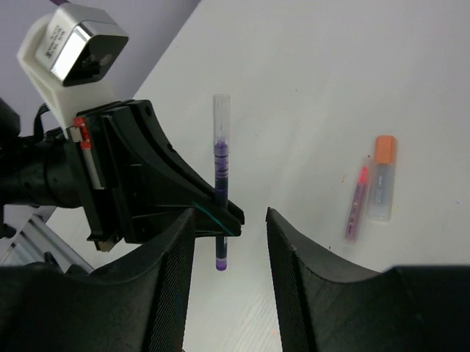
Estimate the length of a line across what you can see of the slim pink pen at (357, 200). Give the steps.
True span ≈ 10.4 cm
Edge pixels: (349, 241), (365, 165)
Apparent span = √((365 - 349)² + (241 - 165)²) = 78 px
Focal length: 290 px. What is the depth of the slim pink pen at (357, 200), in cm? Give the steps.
Distance from the camera = focal length × true span / apparent span = 290 × 10.4 / 78 = 38.7 cm
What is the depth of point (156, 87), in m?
0.65
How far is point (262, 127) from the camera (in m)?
0.48
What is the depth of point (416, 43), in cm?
43.8
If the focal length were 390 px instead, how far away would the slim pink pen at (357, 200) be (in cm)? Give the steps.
Distance from the camera = focal length × true span / apparent span = 390 × 10.4 / 78 = 52.0 cm
